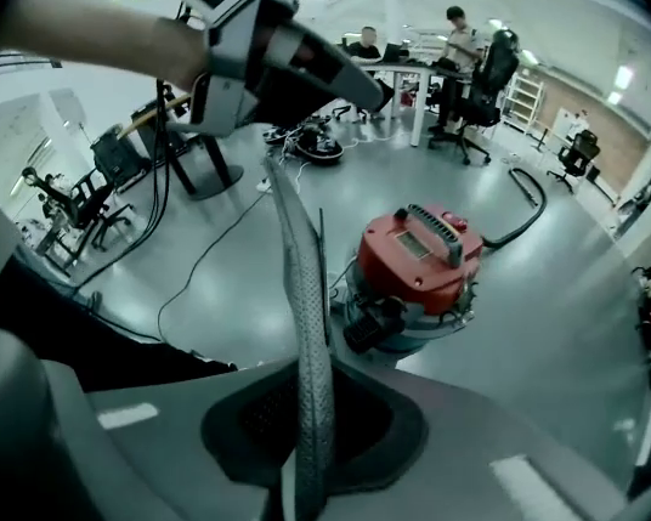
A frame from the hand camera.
Question: depth of pixel (171, 270)
Answer: approx. 33.3 in

Question: Estimate the distance from the camera to pixel (409, 143).
Answer: approx. 60.1 in

Question: Give me the depth of pixel (219, 180).
Answer: approx. 53.3 in

Question: I want the one farther from the camera, pixel (304, 166) or the vacuum at (418, 259).
Answer: pixel (304, 166)

